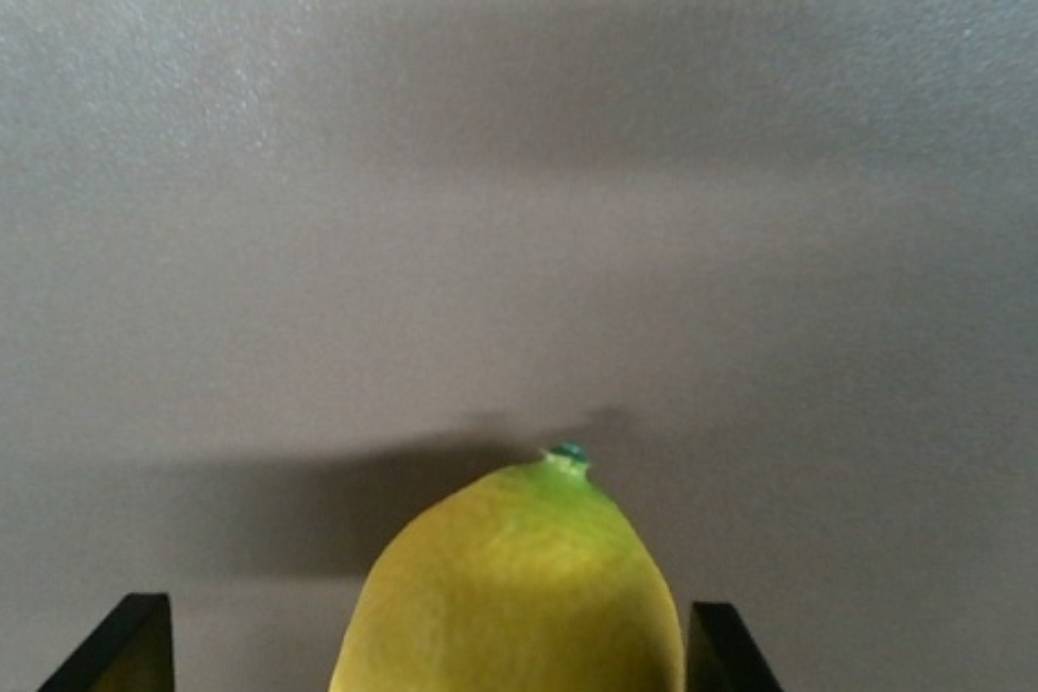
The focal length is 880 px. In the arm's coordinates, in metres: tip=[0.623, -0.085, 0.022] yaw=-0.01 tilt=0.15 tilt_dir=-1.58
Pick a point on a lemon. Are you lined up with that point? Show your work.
Lemon: pixel (503, 663)
Where the gripper would land: (431, 644)
Gap right in the picture ~ 0.013 m
Gap up in the picture ~ 0.016 m (measured in the arm's xy plane; from this camera angle, the point appears below the landing spot)
Picture right, in the arm's axes = (cos(yaw), sin(yaw)) = (cos(-0.01), sin(-0.01)) = (1.000, -0.010)
Picture up, in the arm's axes = (-sin(yaw), cos(yaw)) = (0.010, 1.000)
Move = gap right * picture right + gap up * picture up = 0.013 * (1.000, -0.010) + 0.016 * (0.010, 1.000) = (0.013, 0.016) m
Target = tip + move = (0.623, -0.085) + (0.013, 0.016) = (0.636, -0.069) m
Distance to move = sqrt(0.013**2 + 0.016**2) = 0.021 m
Lined up (within 0.02 m)? 0.021 >= 0.02, so no
